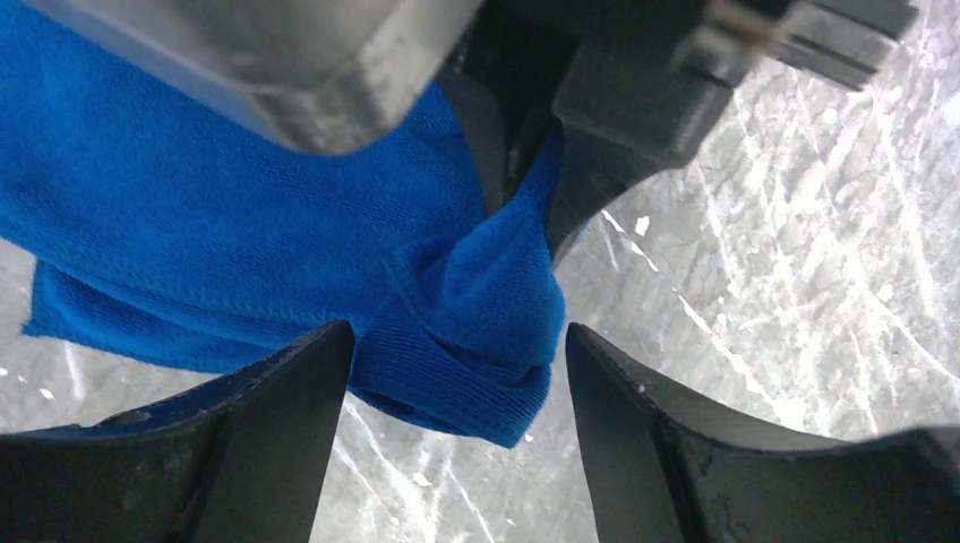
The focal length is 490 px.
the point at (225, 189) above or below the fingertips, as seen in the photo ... above
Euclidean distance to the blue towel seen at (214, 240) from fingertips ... 8.9 centimeters
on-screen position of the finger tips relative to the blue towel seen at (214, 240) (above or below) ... below
